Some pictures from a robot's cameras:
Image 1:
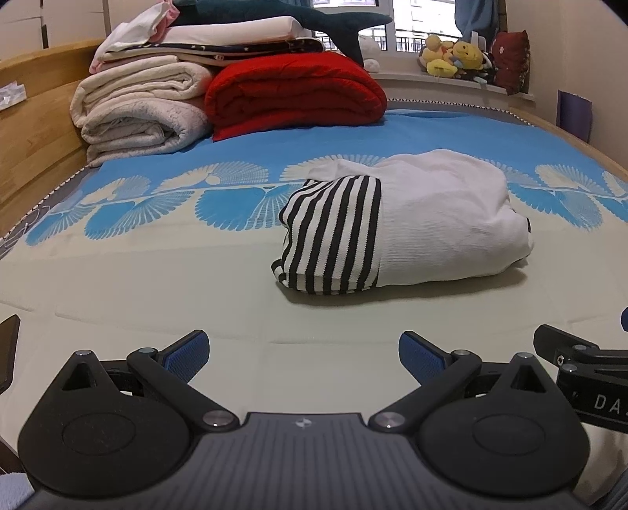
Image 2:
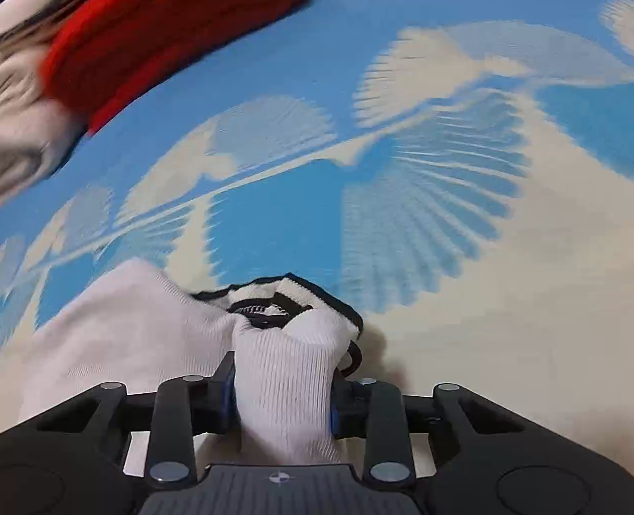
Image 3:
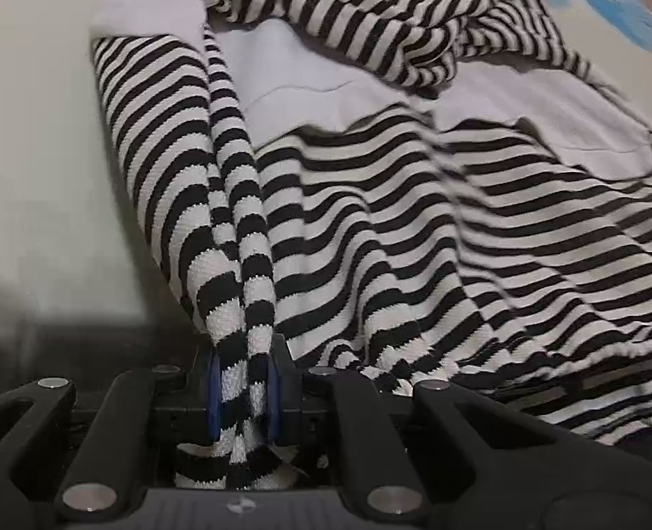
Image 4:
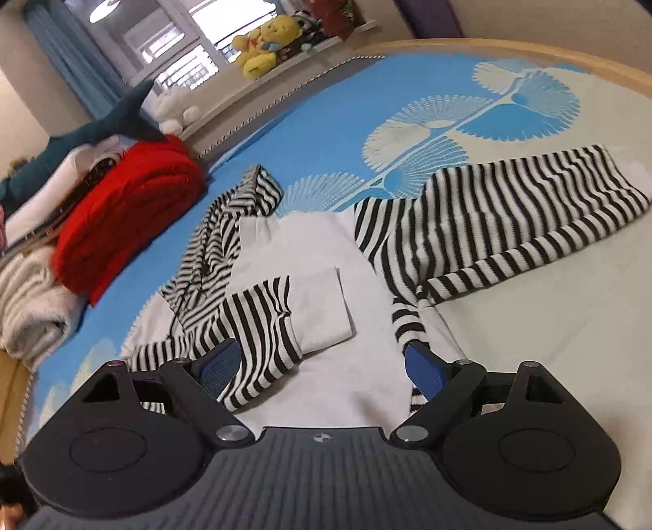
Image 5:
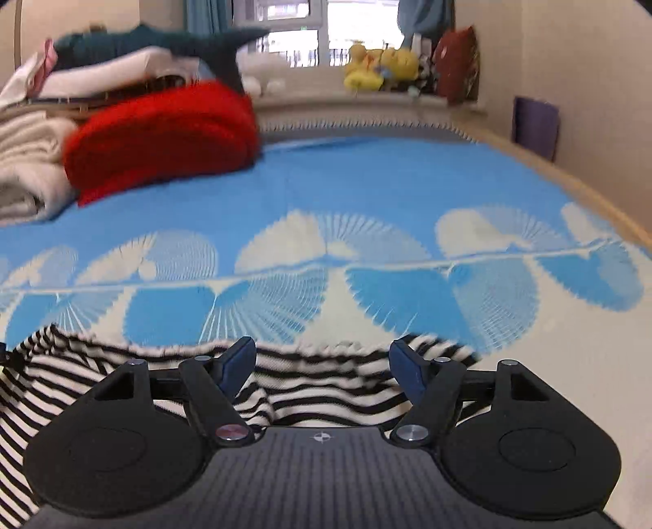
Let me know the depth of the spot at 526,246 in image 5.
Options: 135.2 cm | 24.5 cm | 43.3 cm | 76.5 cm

43.3 cm

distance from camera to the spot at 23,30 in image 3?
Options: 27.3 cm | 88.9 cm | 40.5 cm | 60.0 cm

27.3 cm

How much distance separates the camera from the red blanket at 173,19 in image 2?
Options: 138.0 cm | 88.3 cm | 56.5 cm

56.5 cm

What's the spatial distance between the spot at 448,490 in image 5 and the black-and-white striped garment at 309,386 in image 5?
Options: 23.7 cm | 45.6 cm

23.7 cm

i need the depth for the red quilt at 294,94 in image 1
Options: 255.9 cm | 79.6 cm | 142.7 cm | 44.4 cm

79.6 cm

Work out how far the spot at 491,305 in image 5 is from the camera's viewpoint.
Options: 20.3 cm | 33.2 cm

33.2 cm

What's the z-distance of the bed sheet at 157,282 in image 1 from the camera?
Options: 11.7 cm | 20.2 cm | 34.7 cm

34.7 cm

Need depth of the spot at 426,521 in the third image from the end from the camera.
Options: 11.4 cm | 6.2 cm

6.2 cm

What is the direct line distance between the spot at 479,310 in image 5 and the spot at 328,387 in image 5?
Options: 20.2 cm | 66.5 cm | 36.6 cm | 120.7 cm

20.2 cm

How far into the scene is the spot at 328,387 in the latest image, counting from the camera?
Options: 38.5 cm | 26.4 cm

26.4 cm

